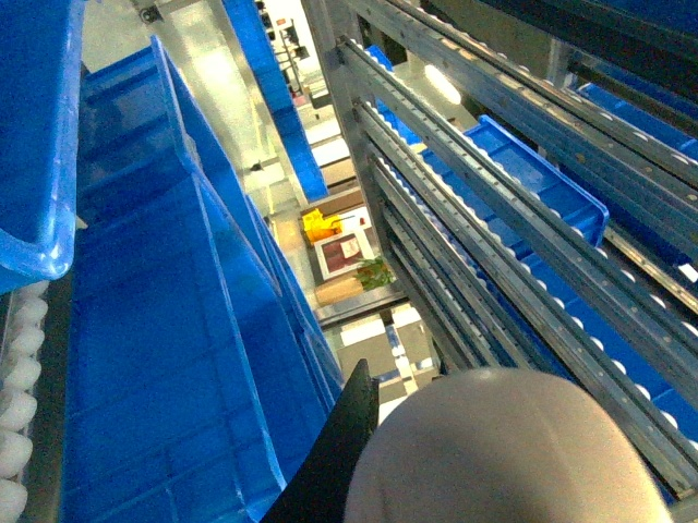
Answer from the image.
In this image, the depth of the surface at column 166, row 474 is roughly 0.319 meters.
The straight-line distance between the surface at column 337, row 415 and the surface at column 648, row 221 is 0.331 meters.
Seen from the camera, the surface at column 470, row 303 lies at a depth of 0.902 meters.
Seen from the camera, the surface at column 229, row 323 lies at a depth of 0.395 meters.
